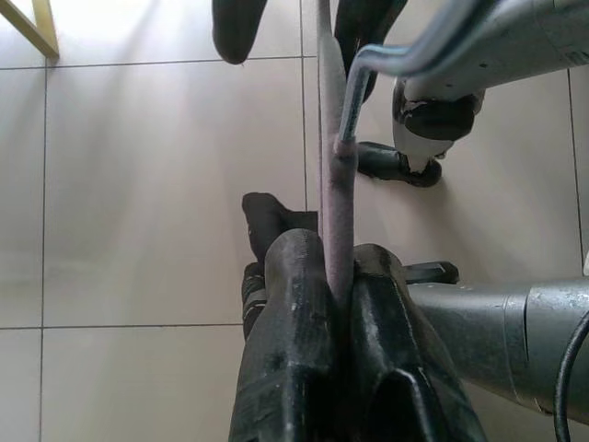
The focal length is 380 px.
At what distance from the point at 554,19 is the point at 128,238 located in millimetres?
734

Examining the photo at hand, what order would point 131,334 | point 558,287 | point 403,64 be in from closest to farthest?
point 403,64 < point 558,287 < point 131,334

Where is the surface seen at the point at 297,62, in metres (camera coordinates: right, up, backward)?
(0.001, 0.321, -0.752)

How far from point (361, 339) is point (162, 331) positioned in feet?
2.46

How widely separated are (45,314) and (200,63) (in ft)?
1.97

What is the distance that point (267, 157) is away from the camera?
744mm

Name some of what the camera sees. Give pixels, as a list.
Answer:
- hanger [331, 166]

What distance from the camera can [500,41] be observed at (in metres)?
0.32

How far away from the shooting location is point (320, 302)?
0.216 ft

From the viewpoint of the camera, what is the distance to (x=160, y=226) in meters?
0.74

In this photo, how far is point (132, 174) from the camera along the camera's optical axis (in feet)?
2.46

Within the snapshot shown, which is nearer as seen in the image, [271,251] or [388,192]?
[271,251]

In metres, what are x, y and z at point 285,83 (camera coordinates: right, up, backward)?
(-0.023, 0.278, -0.752)

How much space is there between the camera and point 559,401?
217 mm

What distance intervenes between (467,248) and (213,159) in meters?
0.54

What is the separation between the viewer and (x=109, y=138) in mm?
755

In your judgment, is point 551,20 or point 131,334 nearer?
point 551,20

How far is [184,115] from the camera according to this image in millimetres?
753
